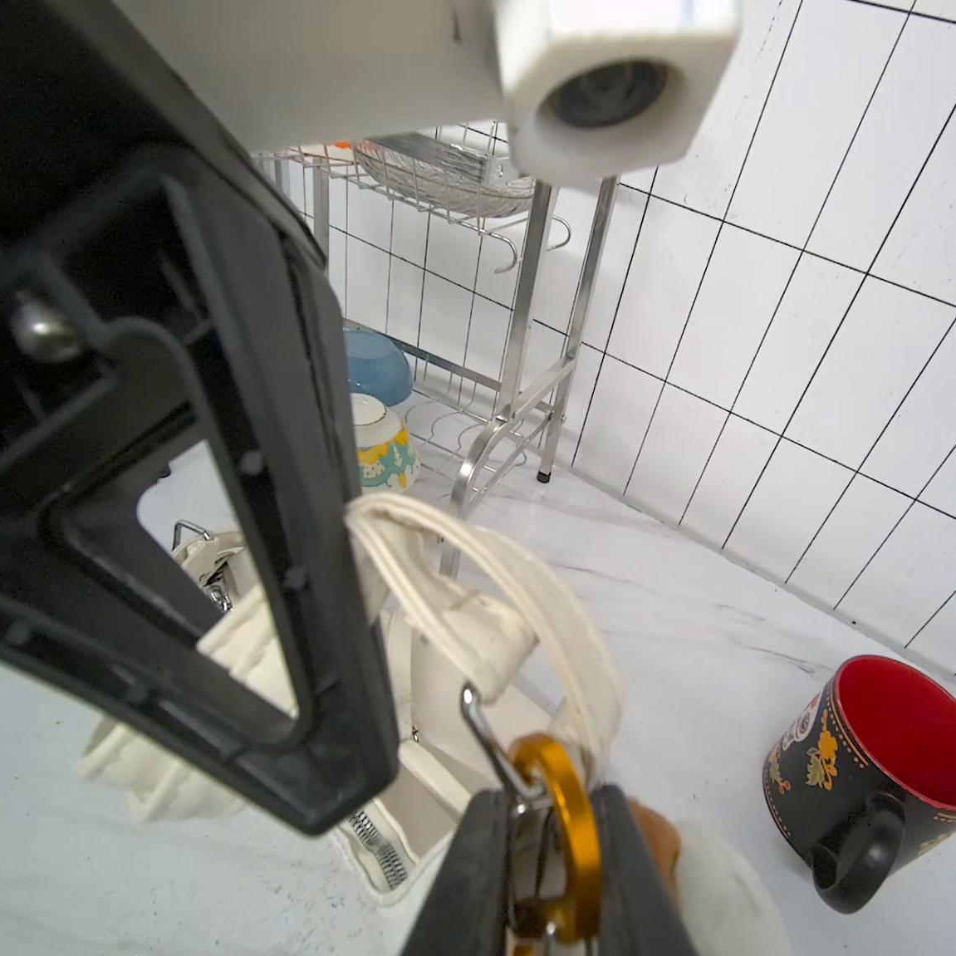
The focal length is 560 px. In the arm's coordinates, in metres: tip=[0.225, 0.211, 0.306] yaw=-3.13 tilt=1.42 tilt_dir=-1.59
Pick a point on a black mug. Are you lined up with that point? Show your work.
Black mug: at (848, 791)
Going straight down, the gripper lands at: (550, 816)
Gap right in the picture: about 0.234 m
Gap up in the picture: about 0.140 m
Picture right, in the arm's axes = (cos(yaw), sin(yaw)) = (cos(-3.13), sin(-3.13)) = (-1.000, -0.012)
Picture up, in the arm's axes = (-sin(yaw), cos(yaw)) = (0.012, -1.000)
Move = gap right * picture right + gap up * picture up = 0.234 * (-1.000, -0.012) + 0.140 * (0.012, -1.000) = (-0.232, -0.143) m
Target = tip + move = (0.225, 0.211) + (-0.232, -0.143) = (-0.007, 0.068) m
Distance to move = sqrt((-0.232)^2 + (-0.143)^2) = 0.273 m
Lined up (within 0.02 m)? 0.273 >= 0.02, so no
